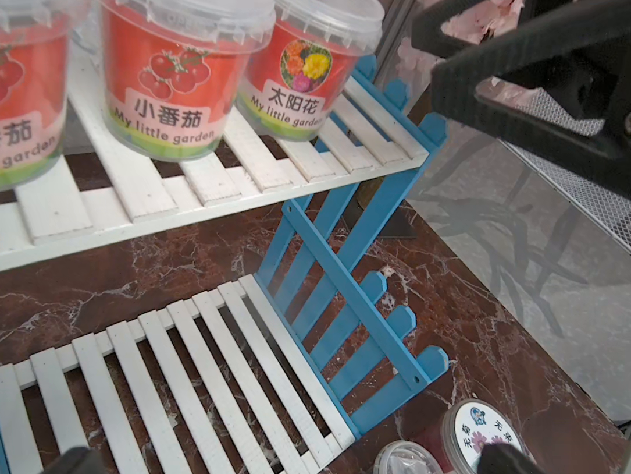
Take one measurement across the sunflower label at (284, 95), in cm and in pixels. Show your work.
Real size ~ 4.8 cm
Edges: (267, 130), (313, 41)
Size in the image = sqrt((313 - 267)**2 + (130 - 41)**2) = 100 px
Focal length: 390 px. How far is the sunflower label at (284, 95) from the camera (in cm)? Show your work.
Depth = focal length * real size / size in the image = 390 * 4.8 / 100 = 18.7 cm
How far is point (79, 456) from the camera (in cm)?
8.7
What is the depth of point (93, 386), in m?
0.34
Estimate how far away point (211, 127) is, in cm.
16.8
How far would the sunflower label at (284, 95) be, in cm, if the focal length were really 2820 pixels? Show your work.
Depth = focal length * real size / size in the image = 2820 * 4.8 / 100 = 135.4 cm
